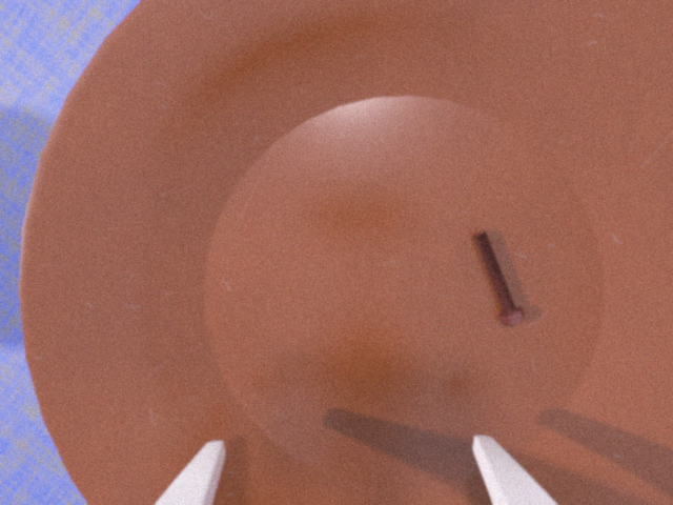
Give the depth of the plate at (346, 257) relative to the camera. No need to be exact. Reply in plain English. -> The camera is 13cm from the plate at (346, 257).
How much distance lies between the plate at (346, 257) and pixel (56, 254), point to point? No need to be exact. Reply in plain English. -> That's roughly 8cm.
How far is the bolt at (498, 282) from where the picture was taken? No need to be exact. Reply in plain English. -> It's roughly 13cm from the lens.
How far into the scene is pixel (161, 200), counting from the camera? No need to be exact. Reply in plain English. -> 13cm, roughly.
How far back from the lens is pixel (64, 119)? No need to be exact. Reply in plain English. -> I'd estimate 12cm.
